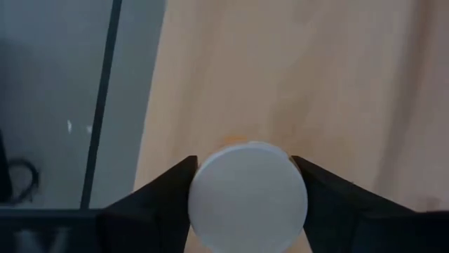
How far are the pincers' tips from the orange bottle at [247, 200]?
2.8 centimeters
